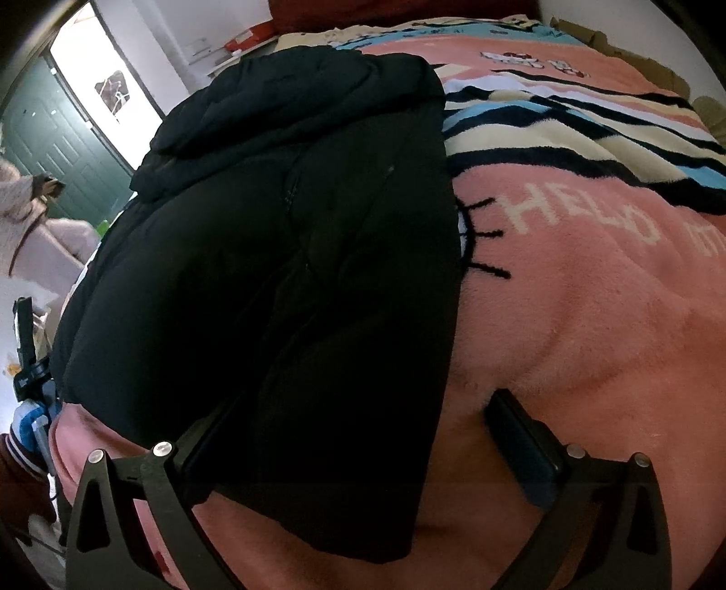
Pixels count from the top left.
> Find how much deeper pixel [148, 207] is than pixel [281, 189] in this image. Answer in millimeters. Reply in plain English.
Something like 68 mm.
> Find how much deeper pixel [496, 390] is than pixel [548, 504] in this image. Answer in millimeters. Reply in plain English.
Something like 41 mm.
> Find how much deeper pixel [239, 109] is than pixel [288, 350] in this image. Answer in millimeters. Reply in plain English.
Something like 65 mm.
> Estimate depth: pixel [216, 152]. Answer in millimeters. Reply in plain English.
Close to 180 mm.
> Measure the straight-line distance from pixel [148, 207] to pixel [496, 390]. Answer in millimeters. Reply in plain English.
It's about 341 mm.
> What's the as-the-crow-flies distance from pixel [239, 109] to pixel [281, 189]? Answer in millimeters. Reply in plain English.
~101 mm
